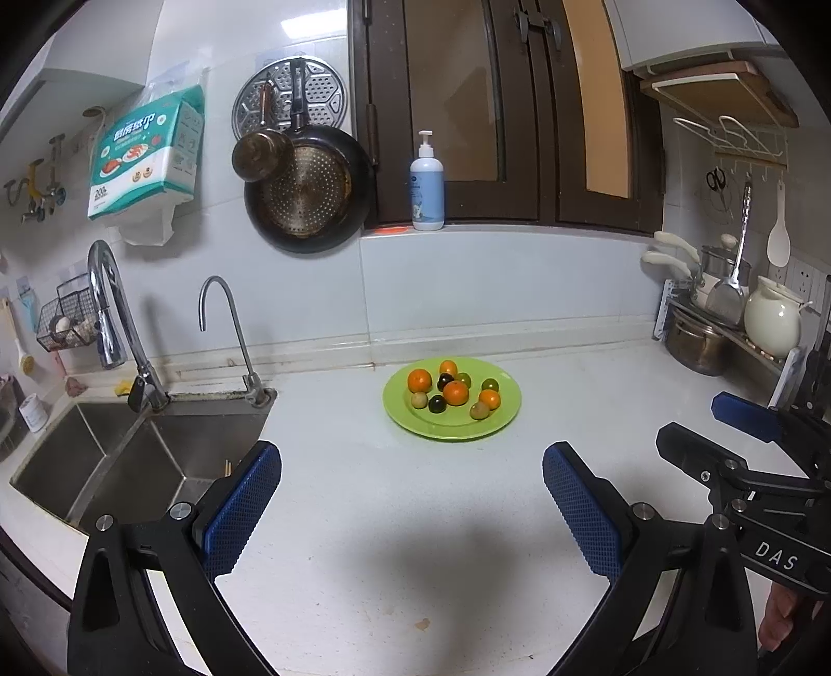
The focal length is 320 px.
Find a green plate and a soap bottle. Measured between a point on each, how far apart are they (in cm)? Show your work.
Green plate: pixel (451, 426), depth ≈ 44.0 cm
Soap bottle: pixel (425, 172), depth ≈ 47.8 cm
Gap in the image plane ≈ 40.9 cm
Depth gap = 47.8 − 44.0 = 3.8 cm
Distance = √(gap in the image plane² + depth gap²) = √(40.9² + 3.8²) = 41.1 cm
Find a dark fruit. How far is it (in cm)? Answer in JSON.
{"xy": [437, 404], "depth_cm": 46.6}
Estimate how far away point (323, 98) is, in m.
0.39
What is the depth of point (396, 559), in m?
0.27
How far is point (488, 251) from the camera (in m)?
0.55
